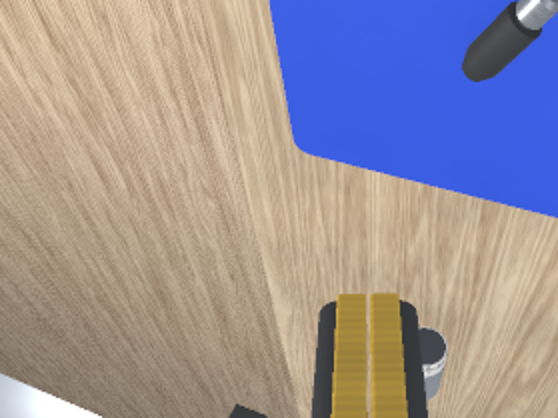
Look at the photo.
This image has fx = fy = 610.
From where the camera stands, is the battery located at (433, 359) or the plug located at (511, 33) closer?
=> The plug.
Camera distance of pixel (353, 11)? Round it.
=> 0.27 m.
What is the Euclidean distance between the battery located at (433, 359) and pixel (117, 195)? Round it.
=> 1.69 m.
